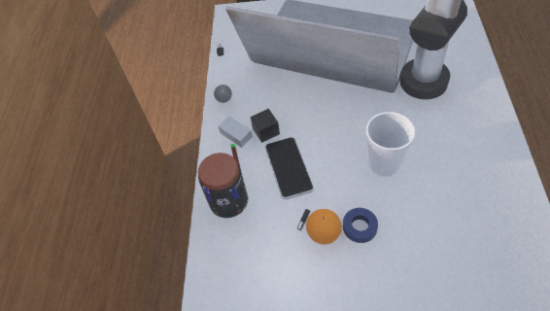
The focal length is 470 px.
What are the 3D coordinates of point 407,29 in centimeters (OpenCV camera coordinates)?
(32.4, -30.9, 118.1)

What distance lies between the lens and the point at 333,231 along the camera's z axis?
0.857 metres

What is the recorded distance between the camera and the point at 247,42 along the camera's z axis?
1.086 meters

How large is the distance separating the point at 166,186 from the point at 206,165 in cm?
108.6

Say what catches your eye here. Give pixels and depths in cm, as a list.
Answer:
- phone (289, 168): 98.8 cm
- jar (223, 185): 84.5 cm
- ball (223, 93): 108.4 cm

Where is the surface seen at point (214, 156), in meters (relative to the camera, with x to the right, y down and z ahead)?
(-0.113, 0.003, 0.880)

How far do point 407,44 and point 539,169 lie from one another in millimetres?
977

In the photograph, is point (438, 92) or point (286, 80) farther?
point (286, 80)

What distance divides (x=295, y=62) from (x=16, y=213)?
686 millimetres

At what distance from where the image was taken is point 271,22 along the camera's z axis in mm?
964

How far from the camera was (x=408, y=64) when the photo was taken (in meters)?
1.085

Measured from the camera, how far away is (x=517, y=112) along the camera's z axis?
1.959 m

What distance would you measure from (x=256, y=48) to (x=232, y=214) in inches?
15.93

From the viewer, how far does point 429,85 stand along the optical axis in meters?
1.046

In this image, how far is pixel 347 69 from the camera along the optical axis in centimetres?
104.9

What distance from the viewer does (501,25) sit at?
2.238m
